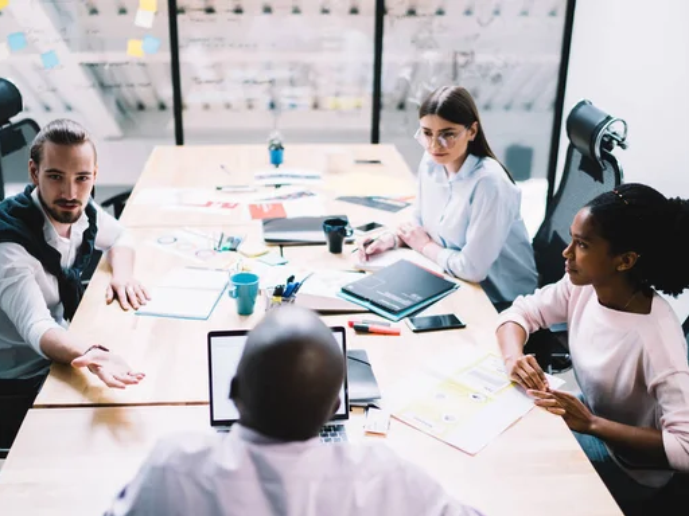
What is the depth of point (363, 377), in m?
1.627
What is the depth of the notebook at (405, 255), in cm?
237.9
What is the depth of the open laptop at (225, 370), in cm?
146.2
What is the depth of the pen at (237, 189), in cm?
315.5
